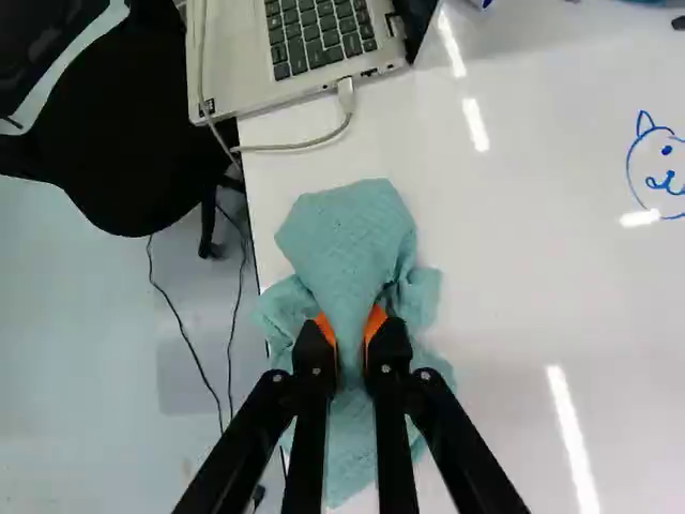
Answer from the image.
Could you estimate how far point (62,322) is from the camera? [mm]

Its depth is about 1176 mm.

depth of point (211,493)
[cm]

Roughly 7.9 cm.

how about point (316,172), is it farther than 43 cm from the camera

no

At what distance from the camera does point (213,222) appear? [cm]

I'd say 99.3 cm.

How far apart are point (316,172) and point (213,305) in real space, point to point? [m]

Just about 1.028 m.

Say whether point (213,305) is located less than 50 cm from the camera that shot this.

no

